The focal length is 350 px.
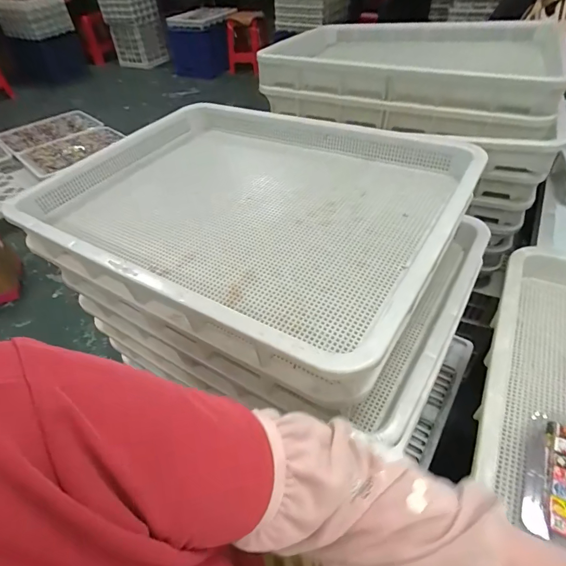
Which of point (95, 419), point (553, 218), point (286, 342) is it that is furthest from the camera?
point (553, 218)

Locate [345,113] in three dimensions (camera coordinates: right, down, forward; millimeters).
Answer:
(137, -372, 823)

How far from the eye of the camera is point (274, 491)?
0.208m

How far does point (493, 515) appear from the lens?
0.217 meters

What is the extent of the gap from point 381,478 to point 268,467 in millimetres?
91

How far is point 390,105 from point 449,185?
0.291m

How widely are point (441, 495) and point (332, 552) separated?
93mm

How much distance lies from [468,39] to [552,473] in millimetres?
1170

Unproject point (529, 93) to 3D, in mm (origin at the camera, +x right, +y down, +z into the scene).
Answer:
(454, -343, 693)

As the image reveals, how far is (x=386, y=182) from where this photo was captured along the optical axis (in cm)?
58.0

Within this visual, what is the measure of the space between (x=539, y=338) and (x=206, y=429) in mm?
549

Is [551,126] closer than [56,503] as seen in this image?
No

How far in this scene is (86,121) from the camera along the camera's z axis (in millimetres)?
2312

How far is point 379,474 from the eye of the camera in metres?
0.246

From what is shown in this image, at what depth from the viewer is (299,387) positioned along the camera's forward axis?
14.05 inches

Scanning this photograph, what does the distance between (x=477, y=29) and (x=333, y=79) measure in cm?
58.6

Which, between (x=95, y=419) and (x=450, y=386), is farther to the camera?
(x=450, y=386)

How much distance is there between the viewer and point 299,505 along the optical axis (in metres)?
0.208

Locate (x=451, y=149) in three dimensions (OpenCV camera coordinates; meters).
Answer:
(0.270, -0.210, 0.592)

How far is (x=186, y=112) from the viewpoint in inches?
29.86

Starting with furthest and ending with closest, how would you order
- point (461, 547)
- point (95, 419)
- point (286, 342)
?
point (286, 342) → point (461, 547) → point (95, 419)

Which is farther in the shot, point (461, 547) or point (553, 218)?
point (553, 218)

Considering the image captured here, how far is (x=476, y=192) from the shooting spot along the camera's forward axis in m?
0.812
